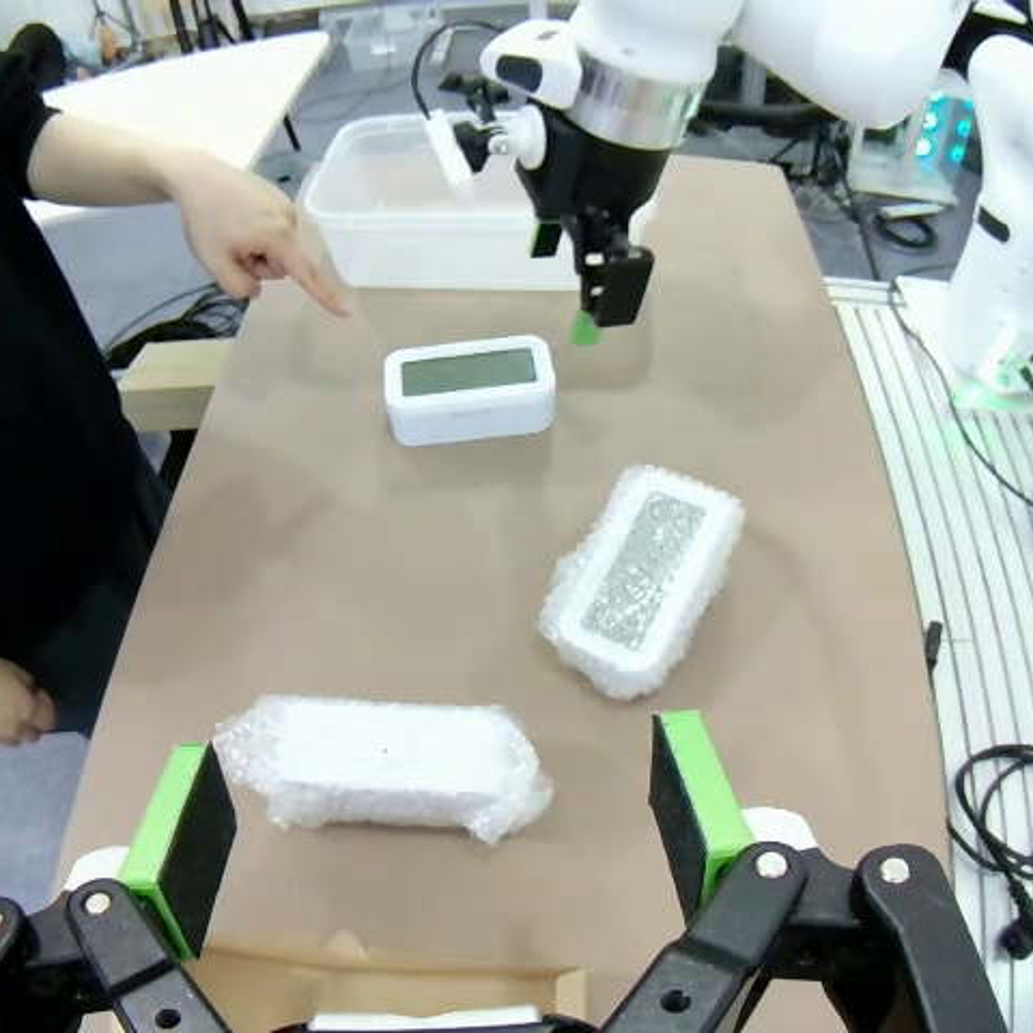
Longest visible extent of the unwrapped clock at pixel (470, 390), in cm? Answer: 13.7 centimetres
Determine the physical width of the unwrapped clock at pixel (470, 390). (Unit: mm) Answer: 81 millimetres
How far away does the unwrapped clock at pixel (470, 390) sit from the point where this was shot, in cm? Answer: 60.9 centimetres
